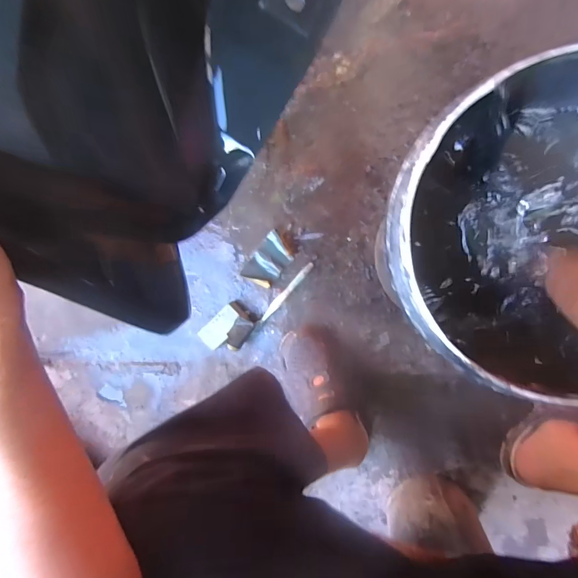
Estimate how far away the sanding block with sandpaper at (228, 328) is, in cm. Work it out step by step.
Opposite edges: (246, 307), (211, 349)
True size: about 11.0 cm
Size in pixels = sqrt((246 - 211)^2 + (349 - 307)^2) = 55 px
Focal length: about 360 px
Distance from the camera = focal length * true size / size in pixels = 360 * 11.0 / 55 = 72.0 cm
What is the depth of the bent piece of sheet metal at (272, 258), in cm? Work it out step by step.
Opposite edges: (291, 233), (253, 281)
True size: about 12.2 cm
Size in pixels = sqrt((291 - 253)^2 + (281 - 233)^2) = 61 px
Distance from the camera = focal length * true size / size in pixels = 360 * 12.2 / 61 = 72.0 cm
